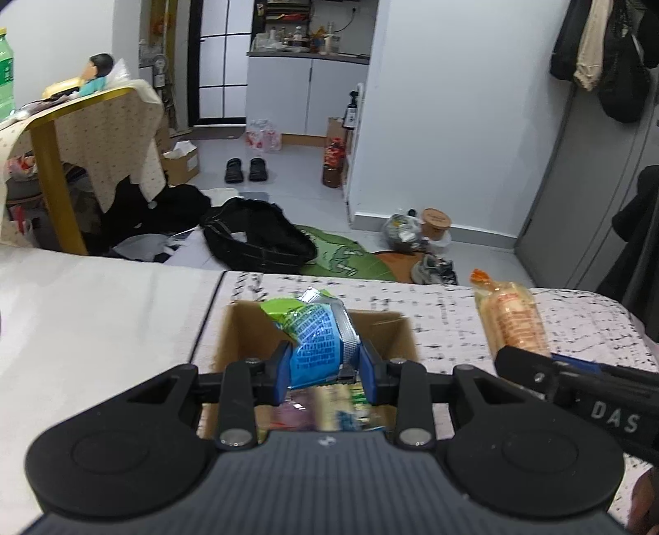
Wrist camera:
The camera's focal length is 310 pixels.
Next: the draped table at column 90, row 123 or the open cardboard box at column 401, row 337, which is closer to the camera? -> the open cardboard box
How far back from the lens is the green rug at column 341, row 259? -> around 1220 millimeters
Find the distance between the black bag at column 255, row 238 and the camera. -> around 957 millimeters
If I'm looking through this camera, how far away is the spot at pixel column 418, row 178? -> around 1305 millimeters
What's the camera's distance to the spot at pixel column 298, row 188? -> around 1683 millimeters
